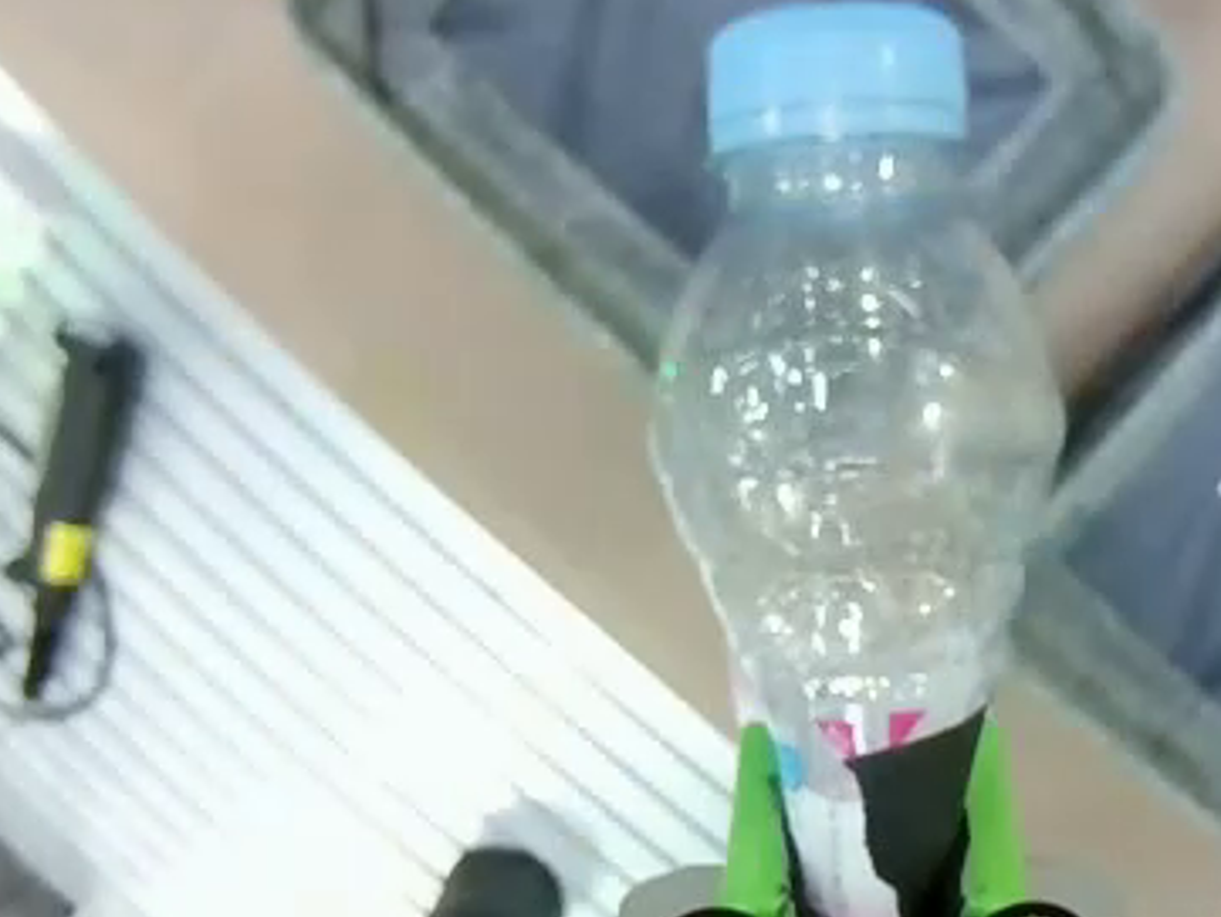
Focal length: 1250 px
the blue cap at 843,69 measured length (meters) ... 0.03
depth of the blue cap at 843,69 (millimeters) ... 134
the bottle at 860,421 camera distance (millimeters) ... 131
